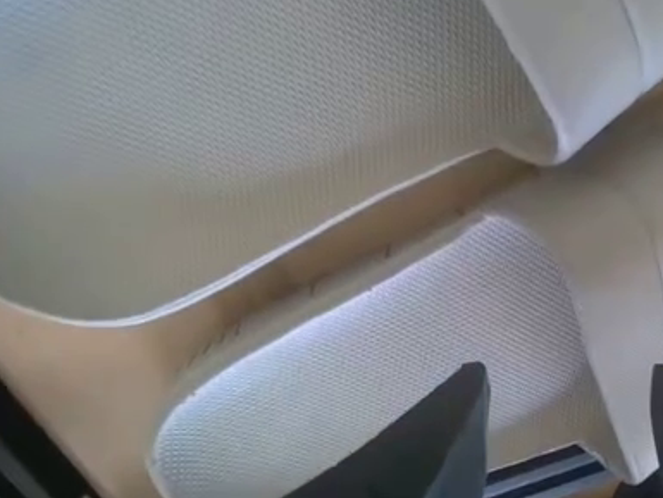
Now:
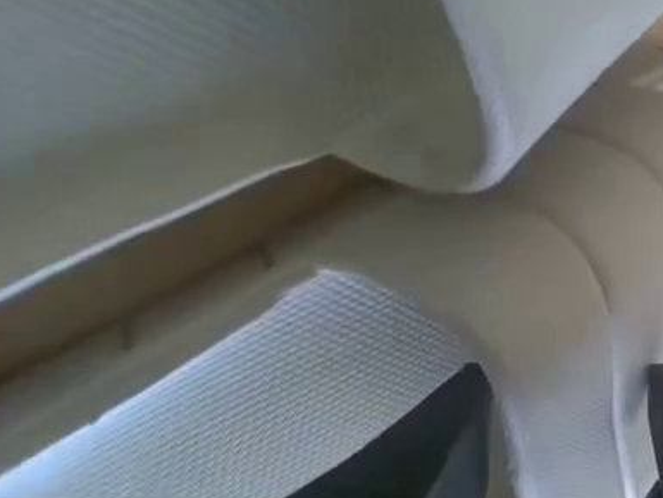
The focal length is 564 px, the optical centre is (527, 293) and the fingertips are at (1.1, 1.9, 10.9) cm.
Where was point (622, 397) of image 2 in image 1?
out of view
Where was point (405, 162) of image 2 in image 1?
[529, 149]
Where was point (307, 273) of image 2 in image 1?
[479, 218]
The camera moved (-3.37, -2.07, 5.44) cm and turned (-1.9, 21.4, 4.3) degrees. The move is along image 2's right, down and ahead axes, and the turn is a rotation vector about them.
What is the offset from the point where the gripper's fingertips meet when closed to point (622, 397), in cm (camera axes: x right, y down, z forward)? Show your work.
In image 1: out of view, so can't triangulate
Depth by eye ≈ 11.3 cm
Right of the camera = (x − centre x) × depth / focal length = (622 − 527) × 11.3 / 564 = 1.9 cm
Down from the camera = (y − centre y) × depth / focal length = (397 − 293) × 11.3 / 564 = 2.1 cm
From the fingertips = (right, down, depth) − fingertips = (1.9, 2.1, 11.3) − (1.1, 1.9, 10.9) = (0.8, 0.2, 0.4) cm
Between the fingers? yes
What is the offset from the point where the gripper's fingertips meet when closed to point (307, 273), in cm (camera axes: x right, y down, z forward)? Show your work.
In image 1: (479, 218)
Lens distortion: small
Corrected for the turn = (479, 218) rotated by (1.9, -21.4, -4.3) degrees = (241, 202)
Parallax in y = 202 − 273 = -71 px
Pixels from centre = 202 − 293 = -91 px
Depth = (focal length × move down − pixels from centre × move ahead) / parallax = (564 × (-2.07) − (-91) × 5.44) / (-71) = (-1167.48 − (-495.04)) / (-71) = -672.44 / (-71) = 9.5 cm
Right of the camera = (x − centre x) × depth / focal length = (307 − 527) × 9.5 / 564 = -3.7 cm
Down from the camera = (y − centre y) × depth / focal length = (273 − 293) × 9.5 / 564 = -0.3 cm
From the fingertips = (right, down, depth) − fingertips = (-3.7, -0.3, 9.5) − (1.1, 1.9, 10.9) = (-4.8, -2.2, -1.4) cm
Between the fingers? no
